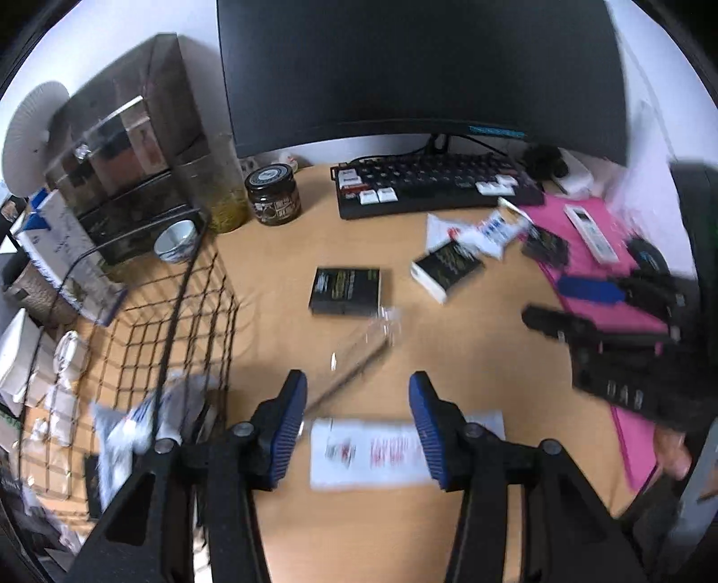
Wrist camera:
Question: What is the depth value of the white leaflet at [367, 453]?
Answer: I'd estimate 17.7 centimeters.

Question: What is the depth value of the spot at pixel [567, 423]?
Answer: I'd estimate 17.3 centimeters.

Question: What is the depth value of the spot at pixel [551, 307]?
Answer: I'd estimate 24.2 centimeters.

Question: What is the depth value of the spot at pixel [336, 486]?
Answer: I'd estimate 17.1 centimeters.

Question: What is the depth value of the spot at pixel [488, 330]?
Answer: I'd estimate 23.5 centimeters.

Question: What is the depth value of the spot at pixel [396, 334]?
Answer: I'd estimate 24.1 centimeters.

